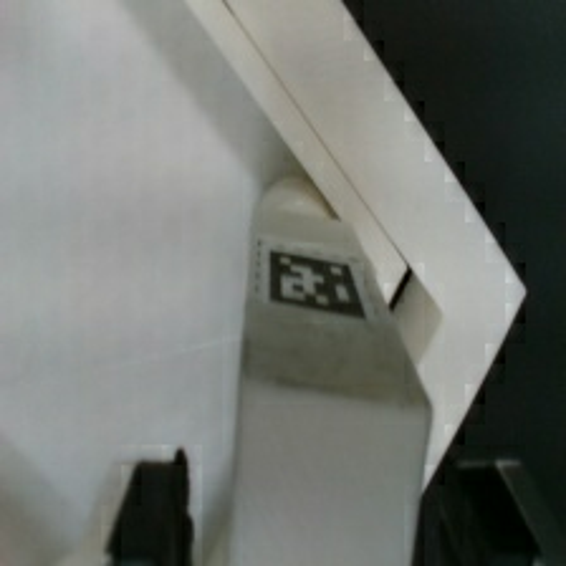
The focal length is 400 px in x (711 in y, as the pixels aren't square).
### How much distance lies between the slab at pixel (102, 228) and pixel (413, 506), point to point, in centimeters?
Somewhere around 12.7 centimeters.

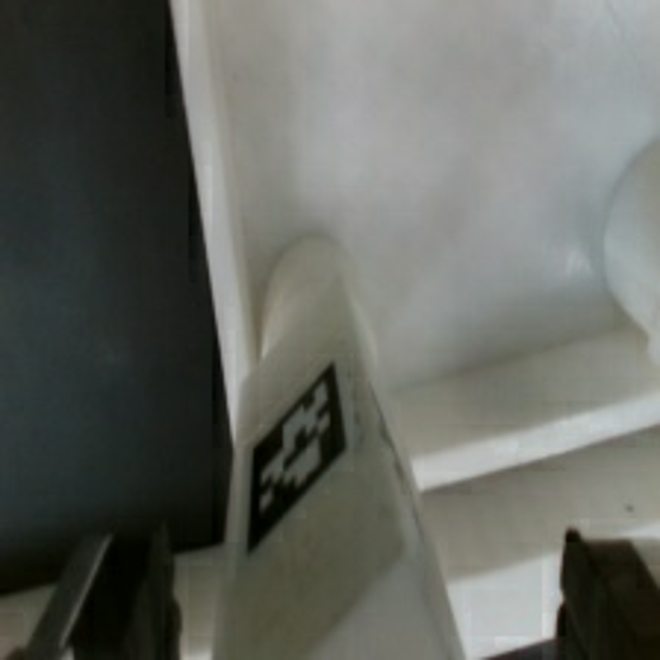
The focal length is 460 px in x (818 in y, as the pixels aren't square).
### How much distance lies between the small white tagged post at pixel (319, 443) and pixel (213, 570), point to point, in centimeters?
Somewhere around 9.3 centimeters.

